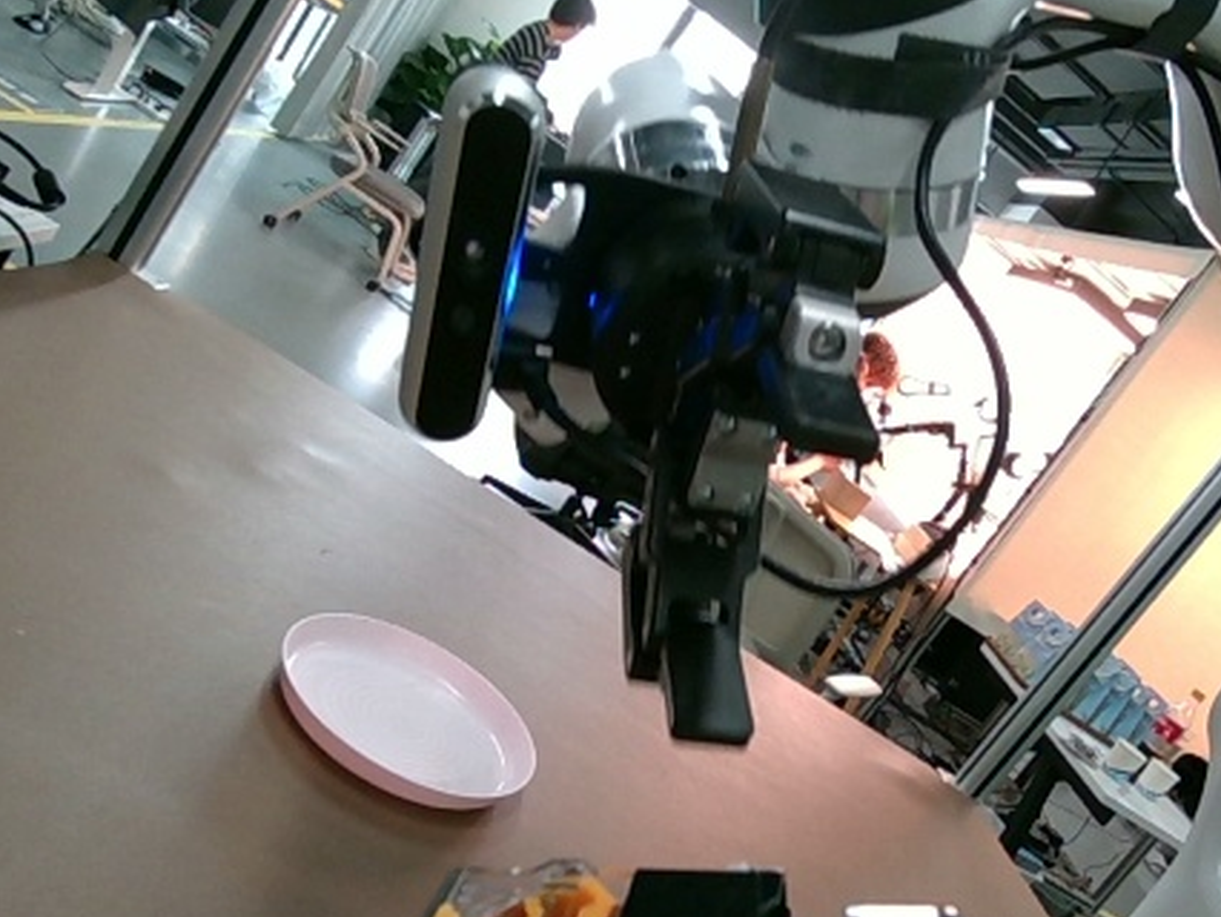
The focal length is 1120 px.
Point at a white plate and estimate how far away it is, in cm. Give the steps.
Location: (402, 714)
Endpoints: (282, 652), (528, 775)
Size in pixels = sqrt((528 - 282)**2 + (775 - 652)**2) = 275 px
True size ~ 18.3 cm
Depth = focal length * true size / size in pixels = 1120 * 18.3 / 275 = 74.5 cm
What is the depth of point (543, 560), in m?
1.290
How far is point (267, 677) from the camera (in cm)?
72.8
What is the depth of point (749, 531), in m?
0.360
